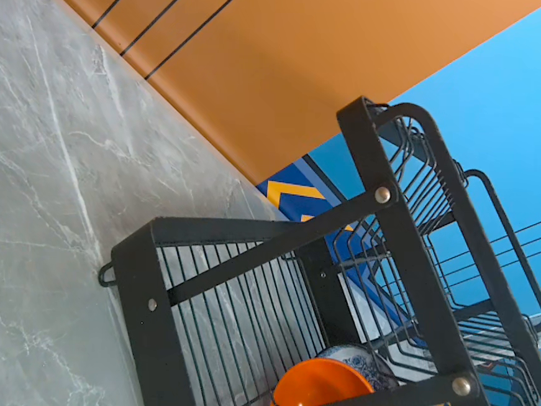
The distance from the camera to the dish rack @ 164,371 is 30 cm.
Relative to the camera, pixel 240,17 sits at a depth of 47 cm.
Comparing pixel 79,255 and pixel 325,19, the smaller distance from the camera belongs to pixel 79,255.
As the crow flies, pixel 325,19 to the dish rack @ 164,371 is 37 cm.
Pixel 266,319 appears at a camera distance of 48 cm.
